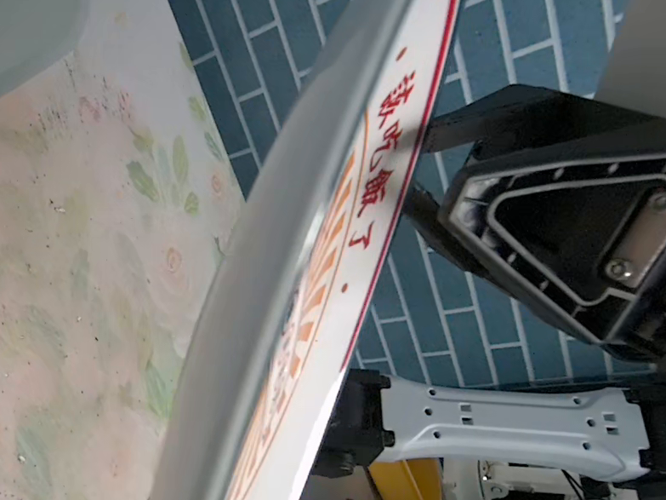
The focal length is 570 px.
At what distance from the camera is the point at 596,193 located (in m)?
0.215

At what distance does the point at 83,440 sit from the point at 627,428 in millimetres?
409

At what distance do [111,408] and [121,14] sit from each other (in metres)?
0.351

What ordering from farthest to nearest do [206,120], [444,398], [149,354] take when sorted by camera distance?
[206,120], [444,398], [149,354]

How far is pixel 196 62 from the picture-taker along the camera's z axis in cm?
74.4

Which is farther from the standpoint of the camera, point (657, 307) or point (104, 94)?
point (104, 94)

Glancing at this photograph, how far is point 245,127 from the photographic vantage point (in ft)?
2.544

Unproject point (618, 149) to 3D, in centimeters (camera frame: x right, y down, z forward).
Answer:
(7.5, -2.6, 20.5)

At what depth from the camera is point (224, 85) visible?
0.754 metres

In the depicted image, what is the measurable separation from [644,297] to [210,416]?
183 mm

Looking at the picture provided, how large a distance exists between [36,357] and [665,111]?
0.327m

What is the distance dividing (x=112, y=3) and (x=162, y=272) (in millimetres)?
241

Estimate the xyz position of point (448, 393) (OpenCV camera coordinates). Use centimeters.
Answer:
(8.7, 11.4, 53.3)

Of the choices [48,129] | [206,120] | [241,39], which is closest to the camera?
[48,129]

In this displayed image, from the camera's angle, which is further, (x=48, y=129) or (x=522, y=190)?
(x=48, y=129)

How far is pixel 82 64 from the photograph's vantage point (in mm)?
454

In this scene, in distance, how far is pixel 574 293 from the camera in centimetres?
21.7

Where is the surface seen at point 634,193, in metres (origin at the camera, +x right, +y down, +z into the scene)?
(0.082, -0.014, 0.213)

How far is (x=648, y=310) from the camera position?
219 mm

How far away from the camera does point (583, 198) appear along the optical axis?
21.6 cm

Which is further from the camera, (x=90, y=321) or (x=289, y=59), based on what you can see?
(x=289, y=59)

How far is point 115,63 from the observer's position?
503mm

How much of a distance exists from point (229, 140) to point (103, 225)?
36.7 cm
